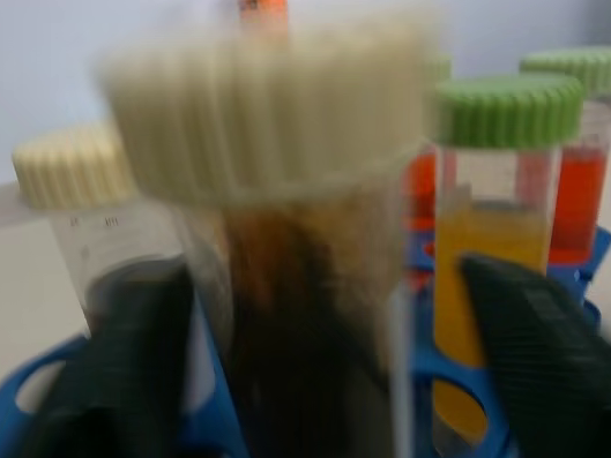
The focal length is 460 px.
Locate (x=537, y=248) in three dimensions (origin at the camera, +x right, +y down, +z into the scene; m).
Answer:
(0.062, 0.005, 0.123)

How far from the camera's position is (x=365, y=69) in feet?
0.26

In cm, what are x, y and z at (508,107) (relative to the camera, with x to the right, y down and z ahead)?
(4.4, -2.6, 10.1)

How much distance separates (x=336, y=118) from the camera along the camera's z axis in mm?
78

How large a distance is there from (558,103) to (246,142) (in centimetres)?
7.2

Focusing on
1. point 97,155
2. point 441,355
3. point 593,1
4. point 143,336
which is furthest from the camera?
point 593,1

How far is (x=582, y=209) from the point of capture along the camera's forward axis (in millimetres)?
171

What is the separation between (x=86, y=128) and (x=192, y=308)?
5.4cm

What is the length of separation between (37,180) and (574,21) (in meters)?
1.15

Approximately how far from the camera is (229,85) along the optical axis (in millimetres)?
71

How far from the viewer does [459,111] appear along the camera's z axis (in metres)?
0.10

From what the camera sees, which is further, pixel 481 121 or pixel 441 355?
pixel 441 355

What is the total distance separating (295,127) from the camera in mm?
75

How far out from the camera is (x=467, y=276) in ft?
0.34

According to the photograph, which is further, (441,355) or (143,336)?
(441,355)

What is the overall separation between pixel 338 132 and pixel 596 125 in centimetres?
12.4

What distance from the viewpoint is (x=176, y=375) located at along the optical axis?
83 millimetres
